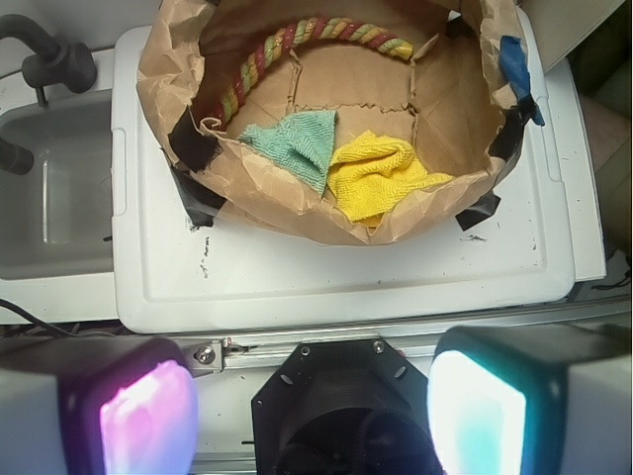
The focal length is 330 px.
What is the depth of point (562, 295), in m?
0.27
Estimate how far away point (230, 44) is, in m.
0.29
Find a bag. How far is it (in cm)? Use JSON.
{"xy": [451, 101], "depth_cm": 28.5}
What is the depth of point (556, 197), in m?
0.28
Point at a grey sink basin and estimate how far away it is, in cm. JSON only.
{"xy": [55, 208], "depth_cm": 30.6}
